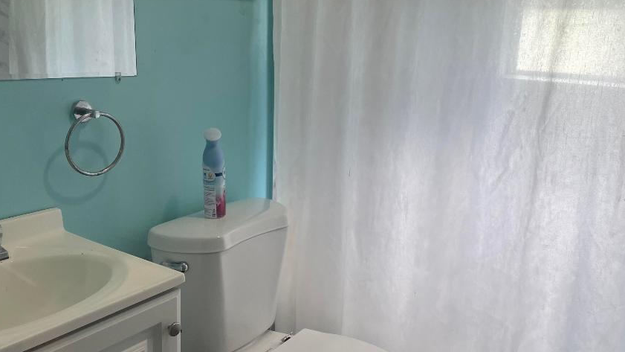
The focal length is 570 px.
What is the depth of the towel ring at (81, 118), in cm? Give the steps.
Edge pixels: (86, 102), (86, 176)
Actual size ≈ 16.5 cm
Size in pixels = 176 − 102 = 74 px
Depth = focal length × actual size ÷ size in pixels = 570 × 16.5 ÷ 74 = 127.1 cm
